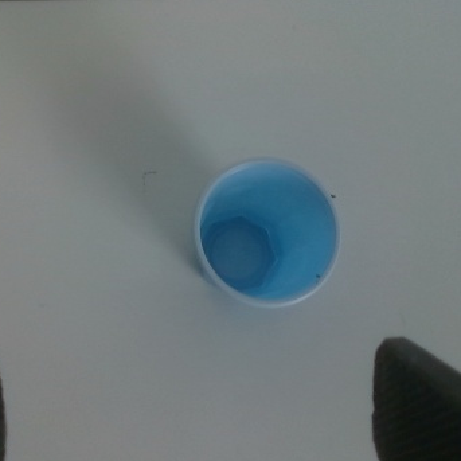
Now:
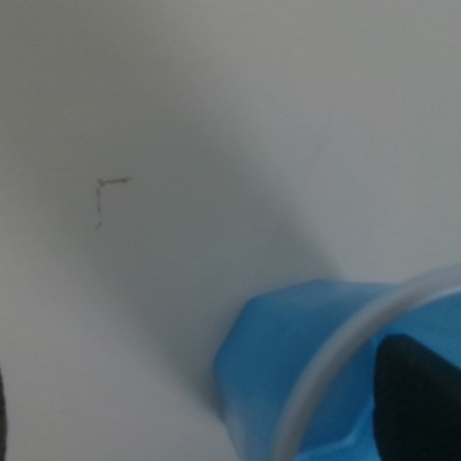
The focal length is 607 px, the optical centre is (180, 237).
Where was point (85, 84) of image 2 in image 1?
[138, 151]
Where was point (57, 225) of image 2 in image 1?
[128, 207]
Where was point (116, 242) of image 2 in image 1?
[153, 214]
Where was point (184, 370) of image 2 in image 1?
[185, 269]
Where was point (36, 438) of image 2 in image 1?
[121, 297]
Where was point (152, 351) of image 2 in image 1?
[170, 260]
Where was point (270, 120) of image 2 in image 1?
[219, 161]
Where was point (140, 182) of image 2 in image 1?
[162, 189]
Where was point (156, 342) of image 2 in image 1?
[172, 256]
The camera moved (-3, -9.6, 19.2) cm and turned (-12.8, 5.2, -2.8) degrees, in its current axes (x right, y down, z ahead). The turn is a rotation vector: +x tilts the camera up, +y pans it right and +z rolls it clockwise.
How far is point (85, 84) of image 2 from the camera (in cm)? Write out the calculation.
Match in image 1: (138, 151)
Lens distortion: small
Without the rotation = (138, 151) rotated by (12.8, -5.2, 2.8) degrees = (86, 0)
Parallax in y = 0 - 84 = -84 px
Pixels from centre = 0 - 237 = -237 px
Depth = (focal length * move down - pixels from centre * move ahead) / parallax = (607 * (-9.6) - (-237) * 19.2) / (-84) = (-5827.2 - (-4550.4)) / (-84) = -1276.8 / (-84) = 15.2 cm
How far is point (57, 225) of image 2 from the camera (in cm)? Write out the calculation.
Match in image 1: (128, 207)
Lens distortion: small
Without the rotation = (128, 207) rotated by (12.8, -5.2, 2.8) degrees = (74, 62)
Parallax in y = 62 - 225 = -163 px
Pixels from centre = 62 - 237 = -175 px
Depth = (focal length * move down - pixels from centre * move ahead) / parallax = (607 * (-9.6) - (-175) * 19.2) / (-163) = (-5827.2 - (-3360)) / (-163) = -2467.2 / (-163) = 15.1 cm
